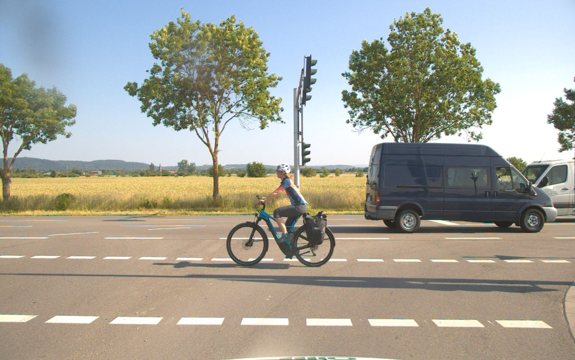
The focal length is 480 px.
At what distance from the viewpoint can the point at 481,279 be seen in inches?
290

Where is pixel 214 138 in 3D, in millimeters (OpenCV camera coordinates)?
(-5285, -2493, 32998)

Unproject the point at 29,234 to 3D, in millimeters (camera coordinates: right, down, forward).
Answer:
(-7382, 1546, 13596)

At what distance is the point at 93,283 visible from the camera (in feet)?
23.0

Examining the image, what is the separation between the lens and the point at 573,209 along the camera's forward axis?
17938mm

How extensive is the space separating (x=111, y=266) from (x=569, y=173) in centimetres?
1655

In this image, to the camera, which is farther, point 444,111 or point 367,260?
point 444,111

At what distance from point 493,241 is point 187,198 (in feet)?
83.2

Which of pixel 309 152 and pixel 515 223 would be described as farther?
pixel 309 152

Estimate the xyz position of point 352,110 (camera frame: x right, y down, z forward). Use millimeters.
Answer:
(4379, -4639, 35441)

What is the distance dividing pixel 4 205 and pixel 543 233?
106 ft

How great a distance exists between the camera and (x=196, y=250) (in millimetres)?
10229

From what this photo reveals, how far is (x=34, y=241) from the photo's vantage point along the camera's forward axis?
1192 centimetres

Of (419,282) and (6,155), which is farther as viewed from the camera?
(6,155)

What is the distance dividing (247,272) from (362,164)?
7222 millimetres

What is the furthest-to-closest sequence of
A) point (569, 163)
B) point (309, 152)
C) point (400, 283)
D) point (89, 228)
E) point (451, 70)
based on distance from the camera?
1. point (451, 70)
2. point (309, 152)
3. point (569, 163)
4. point (89, 228)
5. point (400, 283)

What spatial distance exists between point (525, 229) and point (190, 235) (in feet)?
33.1

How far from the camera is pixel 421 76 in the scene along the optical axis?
3506 cm

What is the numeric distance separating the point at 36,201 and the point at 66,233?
72.1ft

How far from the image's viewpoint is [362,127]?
112 ft

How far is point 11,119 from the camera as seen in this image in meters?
36.8

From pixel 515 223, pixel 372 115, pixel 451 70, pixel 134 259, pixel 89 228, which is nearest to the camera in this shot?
pixel 134 259

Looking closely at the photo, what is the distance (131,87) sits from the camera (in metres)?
30.4
